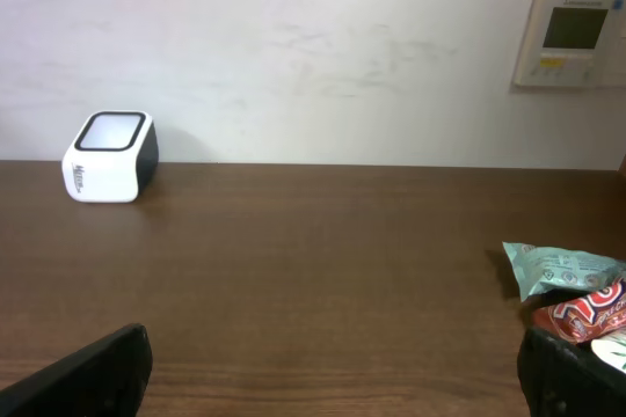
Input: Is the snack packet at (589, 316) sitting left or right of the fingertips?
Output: Right.
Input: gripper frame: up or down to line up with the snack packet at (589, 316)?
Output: Down.
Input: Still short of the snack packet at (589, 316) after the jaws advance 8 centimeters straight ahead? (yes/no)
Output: Yes.
